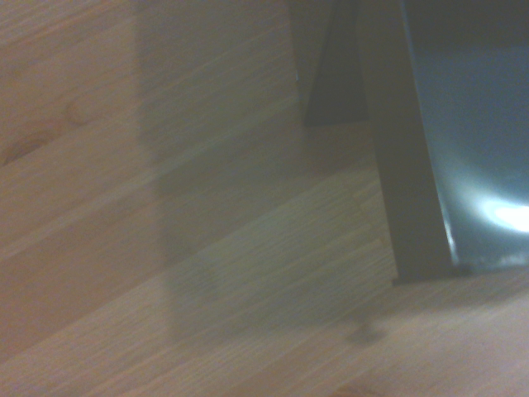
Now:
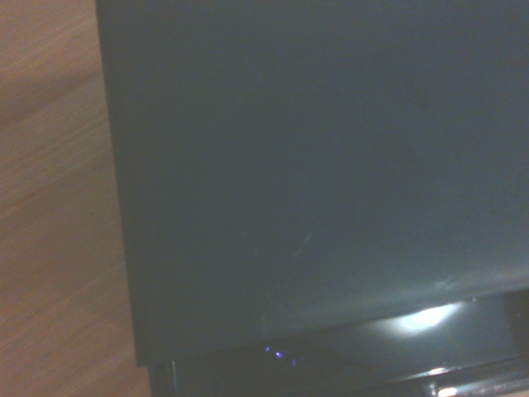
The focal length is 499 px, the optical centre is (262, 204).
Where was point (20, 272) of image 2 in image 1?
[159, 43]
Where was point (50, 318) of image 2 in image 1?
[187, 85]
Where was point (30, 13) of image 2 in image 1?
out of view
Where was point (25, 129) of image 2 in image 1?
out of view
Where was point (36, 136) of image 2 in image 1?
out of view
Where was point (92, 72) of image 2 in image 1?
out of view
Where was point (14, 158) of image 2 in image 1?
out of view
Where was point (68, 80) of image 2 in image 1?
out of view
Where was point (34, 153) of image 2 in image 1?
out of view
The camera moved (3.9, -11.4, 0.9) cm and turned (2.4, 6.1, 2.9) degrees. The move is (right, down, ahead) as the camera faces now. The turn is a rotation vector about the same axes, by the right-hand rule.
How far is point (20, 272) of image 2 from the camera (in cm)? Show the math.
Match in image 1: (159, 43)
Lens distortion: small
Without the rotation = (159, 43) rotated by (-2.4, -6.1, -2.9) degrees = (96, 68)
Shift in y = 68 − 272 = -204 px
Pixels from centre = 68 − 204 = -136 px
Depth = (focal length × move down − pixels from centre × move ahead) ÷ shift = (499 × (-11.4) − (-136) × 0.9) ÷ (-204) = (-5688.6 − (-122.4)) ÷ (-204) = -5566.2 ÷ (-204) = 27.3 cm
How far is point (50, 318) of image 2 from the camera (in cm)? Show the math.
Match in image 1: (187, 85)
Lens distortion: small
Without the rotation = (187, 85) rotated by (-2.4, -6.1, -2.9) degrees = (127, 110)
Shift in y = 110 − 318 = -208 px
Pixels from centre = 110 − 204 = -94 px
Depth = (focal length × move down − pixels from centre × move ahead) ÷ shift = (499 × (-11.4) − (-94) × 0.9) ÷ (-208) = (-5688.6 − (-84.6)) ÷ (-208) = -5604 ÷ (-208) = 26.9 cm
